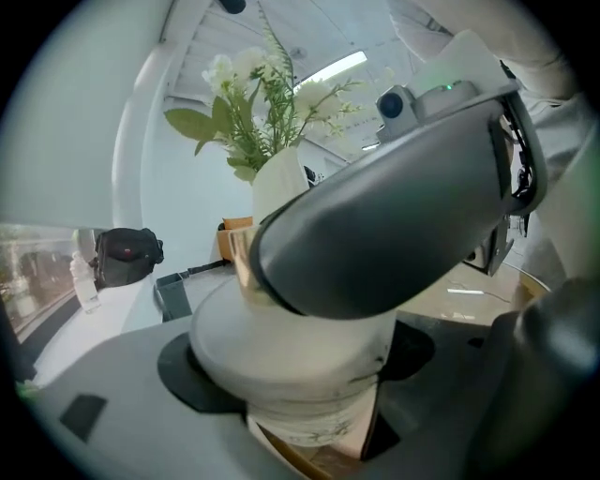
Seen from the camera, of the point at [230, 196] and the point at [338, 150] the further one is the point at [338, 150].
The point at [338, 150] and the point at [372, 115] are 1.79 m apart.
Measured from the camera, the point at [226, 230] is 2.00 m away.
The z-distance from the camera to the point at [215, 184] is 1.95 m.
Measured point to point, the point at [226, 230] and the point at [187, 149] are 1.41 m apart.
The image puts the point at [372, 115] at a depth of 2.59 m.
In this image, the depth of the point at [187, 149] is roughly 1.57 m.
The actual distance between the point at [206, 274] and the point at [230, 196] is close to 1.28 m.
